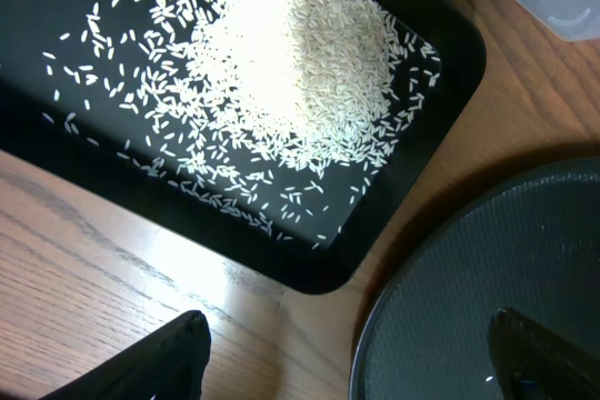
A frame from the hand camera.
**Question:** Report fingertip-to-black rectangular tray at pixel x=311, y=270 range. No need to be exact.
**Answer:** 157 mm.

